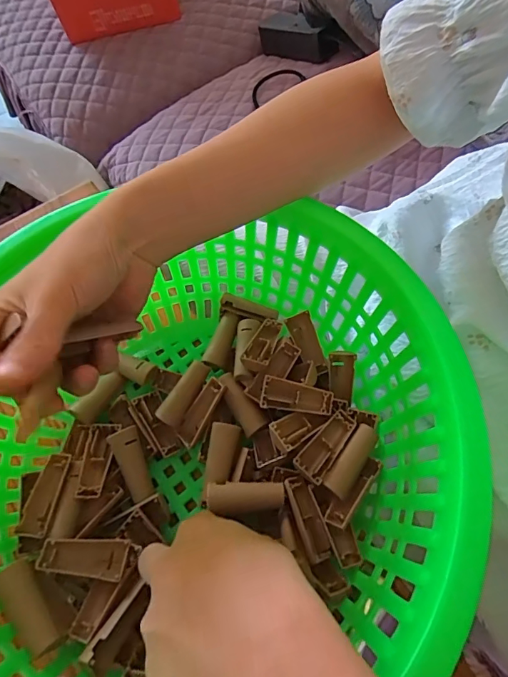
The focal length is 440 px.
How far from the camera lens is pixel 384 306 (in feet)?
0.958

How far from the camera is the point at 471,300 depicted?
312mm

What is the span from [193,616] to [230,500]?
9.9 centimetres

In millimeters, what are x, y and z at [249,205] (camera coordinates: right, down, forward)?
(-2, -88, 276)

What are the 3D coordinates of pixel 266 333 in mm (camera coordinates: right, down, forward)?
(12, -7, 361)

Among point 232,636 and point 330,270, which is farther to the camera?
point 330,270

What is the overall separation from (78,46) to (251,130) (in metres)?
0.628

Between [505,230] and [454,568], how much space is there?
0.577 ft

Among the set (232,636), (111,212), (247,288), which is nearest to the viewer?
(232,636)

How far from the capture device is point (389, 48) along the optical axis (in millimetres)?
237

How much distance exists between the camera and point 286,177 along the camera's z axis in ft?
0.888

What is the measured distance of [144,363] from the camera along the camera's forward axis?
36.6 cm

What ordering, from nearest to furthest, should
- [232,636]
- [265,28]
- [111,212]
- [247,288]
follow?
[232,636] < [111,212] < [247,288] < [265,28]

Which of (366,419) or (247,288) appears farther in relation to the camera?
(247,288)

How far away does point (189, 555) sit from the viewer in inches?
9.52

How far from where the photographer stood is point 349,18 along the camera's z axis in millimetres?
568

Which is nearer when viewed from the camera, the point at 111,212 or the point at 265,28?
the point at 111,212

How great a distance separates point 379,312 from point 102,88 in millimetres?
626

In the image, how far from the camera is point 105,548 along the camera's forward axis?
1.003ft

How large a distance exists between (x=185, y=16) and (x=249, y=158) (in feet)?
2.131

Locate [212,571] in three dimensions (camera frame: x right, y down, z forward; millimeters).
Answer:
(-18, 104, 227)

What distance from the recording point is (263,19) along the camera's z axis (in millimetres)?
702

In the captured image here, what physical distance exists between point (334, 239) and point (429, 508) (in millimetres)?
171
